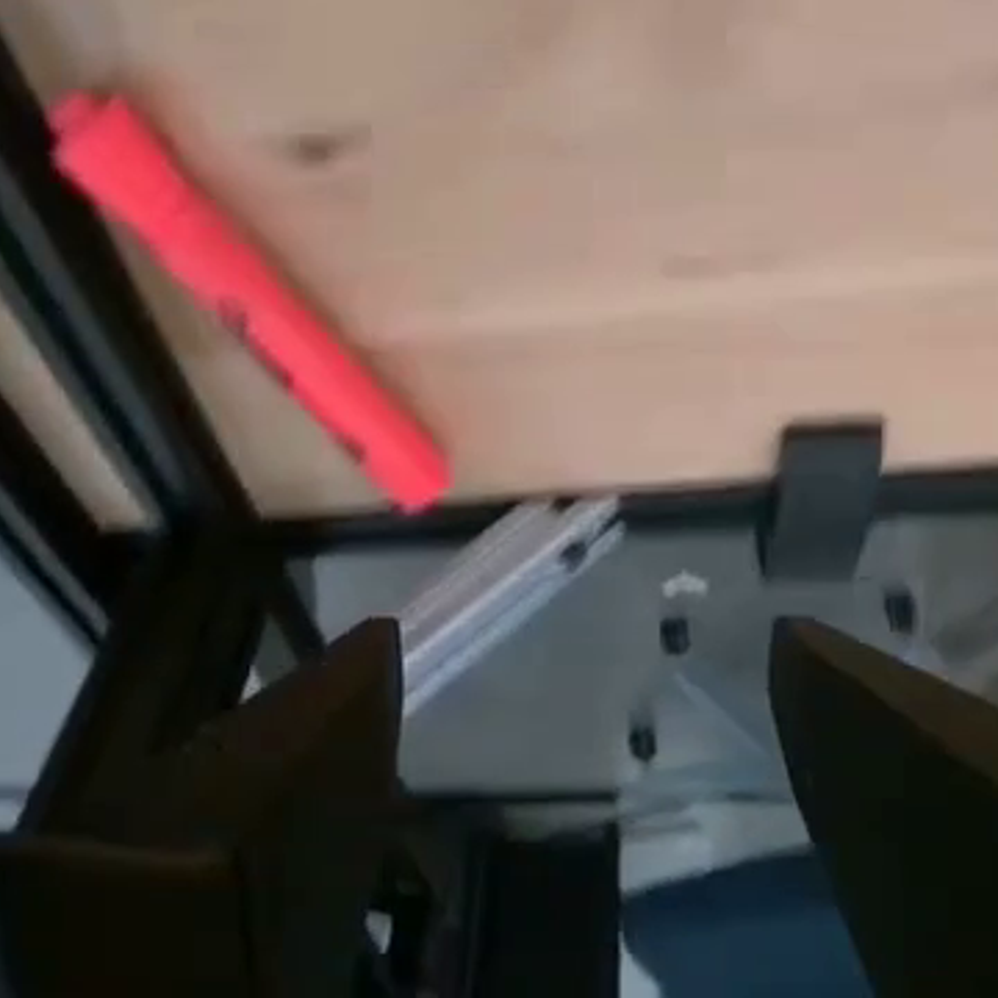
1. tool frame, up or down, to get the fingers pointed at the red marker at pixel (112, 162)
up
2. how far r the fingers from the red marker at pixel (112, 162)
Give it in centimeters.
15 cm
